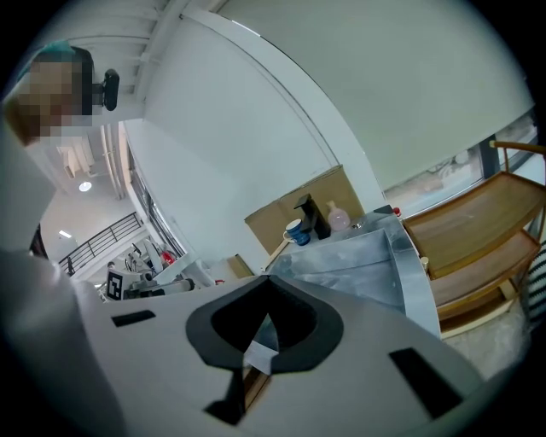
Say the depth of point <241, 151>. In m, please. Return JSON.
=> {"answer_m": 0.609}
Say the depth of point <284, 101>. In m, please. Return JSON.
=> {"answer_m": 0.412}
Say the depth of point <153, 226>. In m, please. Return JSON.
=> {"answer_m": 3.967}
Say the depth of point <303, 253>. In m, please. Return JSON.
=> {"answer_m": 0.486}
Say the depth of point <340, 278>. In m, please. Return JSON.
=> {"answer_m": 0.404}
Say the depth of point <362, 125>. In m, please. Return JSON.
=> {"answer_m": 0.441}
